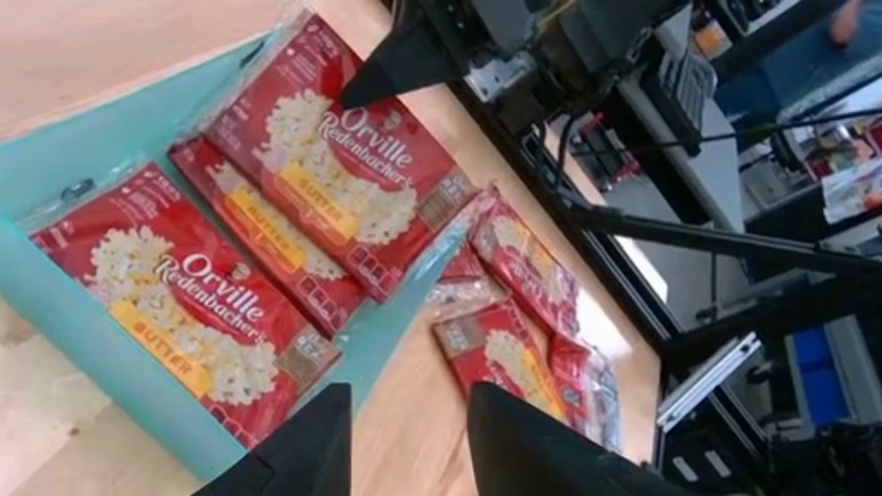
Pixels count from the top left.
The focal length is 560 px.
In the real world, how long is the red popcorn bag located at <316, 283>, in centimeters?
It comes to about 14.5 cm.

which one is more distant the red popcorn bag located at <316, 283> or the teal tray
Probably the red popcorn bag.

